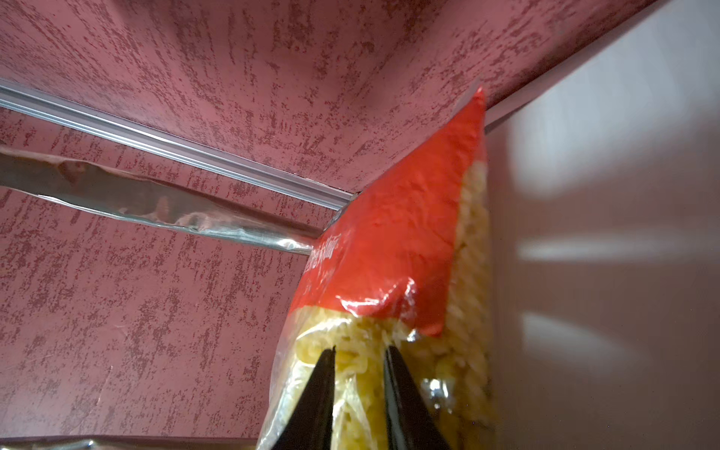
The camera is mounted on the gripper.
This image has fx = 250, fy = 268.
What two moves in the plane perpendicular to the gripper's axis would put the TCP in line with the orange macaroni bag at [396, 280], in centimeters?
right by 1.6 centimeters and up by 2.9 centimeters
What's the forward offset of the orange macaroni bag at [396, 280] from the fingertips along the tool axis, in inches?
0.4 inches
